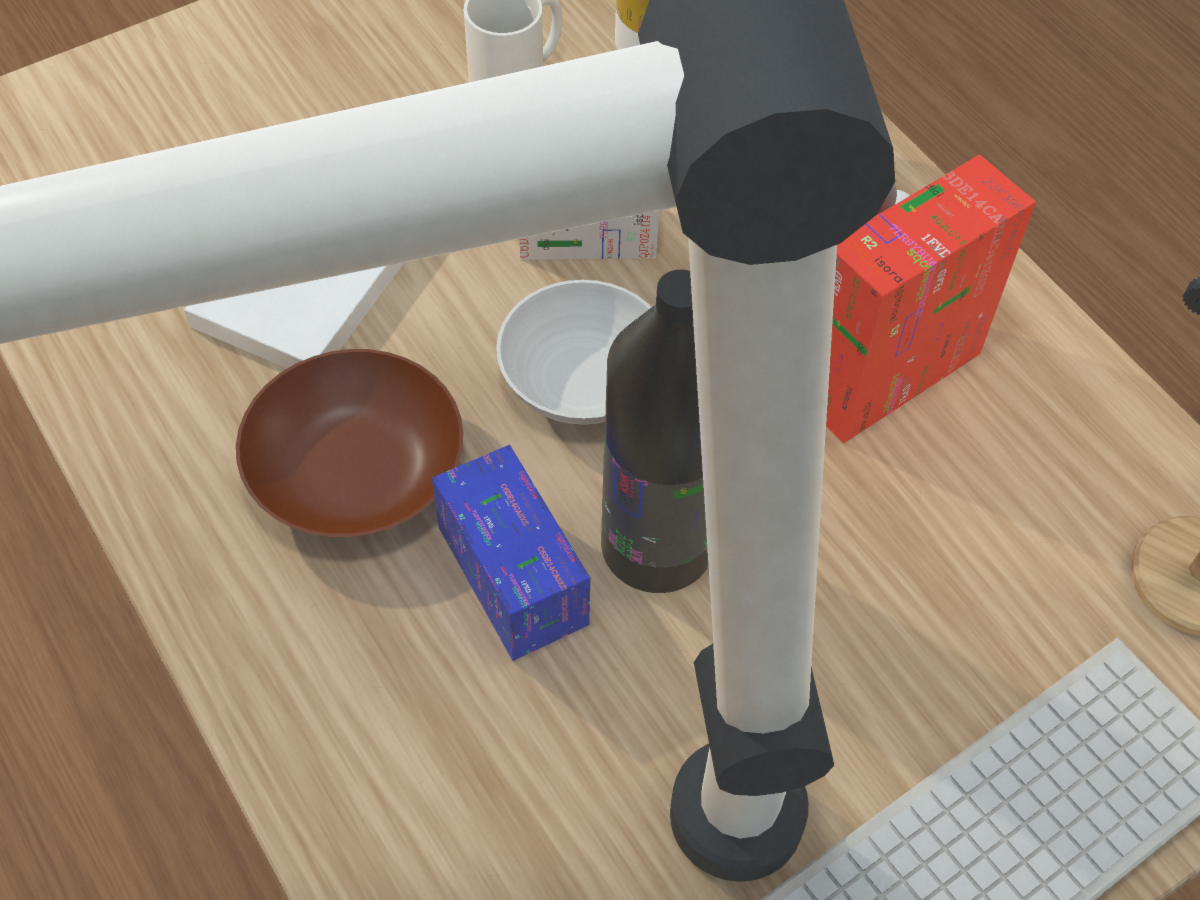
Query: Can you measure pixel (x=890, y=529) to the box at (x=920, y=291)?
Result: Around 0.2 m.
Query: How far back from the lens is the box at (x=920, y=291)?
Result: 1.1 m or so.
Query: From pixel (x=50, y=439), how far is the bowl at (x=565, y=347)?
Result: That's roughly 0.4 m.
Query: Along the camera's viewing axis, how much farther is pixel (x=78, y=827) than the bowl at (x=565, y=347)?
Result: 0.7 m behind.
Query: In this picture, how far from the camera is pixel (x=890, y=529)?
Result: About 1.2 m.
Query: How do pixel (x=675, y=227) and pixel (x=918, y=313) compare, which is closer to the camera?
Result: Pixel (x=918, y=313), it seems.
